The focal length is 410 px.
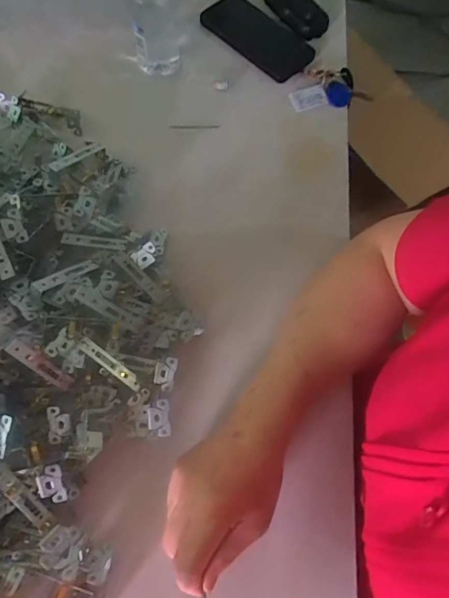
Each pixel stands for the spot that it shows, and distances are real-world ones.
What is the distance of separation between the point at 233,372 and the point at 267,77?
0.415 metres

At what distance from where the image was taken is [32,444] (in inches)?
13.73

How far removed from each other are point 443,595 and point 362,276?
25.1 cm

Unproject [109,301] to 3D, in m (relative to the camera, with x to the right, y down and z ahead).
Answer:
(-0.111, 0.002, 0.394)

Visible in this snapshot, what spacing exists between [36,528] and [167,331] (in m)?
0.199

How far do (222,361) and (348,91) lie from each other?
17.10 inches

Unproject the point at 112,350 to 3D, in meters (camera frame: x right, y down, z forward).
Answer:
(-0.111, 0.051, 0.403)

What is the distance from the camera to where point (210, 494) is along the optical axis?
304mm

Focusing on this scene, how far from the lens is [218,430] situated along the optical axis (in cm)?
36.0

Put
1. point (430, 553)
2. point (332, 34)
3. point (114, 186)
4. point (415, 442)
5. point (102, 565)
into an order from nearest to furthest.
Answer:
point (430, 553) → point (415, 442) → point (102, 565) → point (114, 186) → point (332, 34)

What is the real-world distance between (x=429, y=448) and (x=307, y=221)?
31.9 cm

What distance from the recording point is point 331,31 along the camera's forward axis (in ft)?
2.020

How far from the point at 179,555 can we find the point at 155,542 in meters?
0.078

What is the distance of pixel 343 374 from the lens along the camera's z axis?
397mm

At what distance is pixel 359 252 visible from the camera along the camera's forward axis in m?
0.406

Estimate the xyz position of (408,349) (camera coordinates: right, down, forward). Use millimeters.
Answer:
(132, 37, 291)

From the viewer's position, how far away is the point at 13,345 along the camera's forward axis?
0.351 m

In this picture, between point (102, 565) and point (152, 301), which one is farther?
point (152, 301)

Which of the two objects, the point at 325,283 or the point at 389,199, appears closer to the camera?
the point at 325,283

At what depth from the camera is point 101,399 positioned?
0.384m

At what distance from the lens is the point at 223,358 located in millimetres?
430

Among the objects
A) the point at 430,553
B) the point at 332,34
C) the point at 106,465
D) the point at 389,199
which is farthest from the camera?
the point at 389,199

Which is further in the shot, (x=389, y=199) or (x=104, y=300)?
(x=389, y=199)
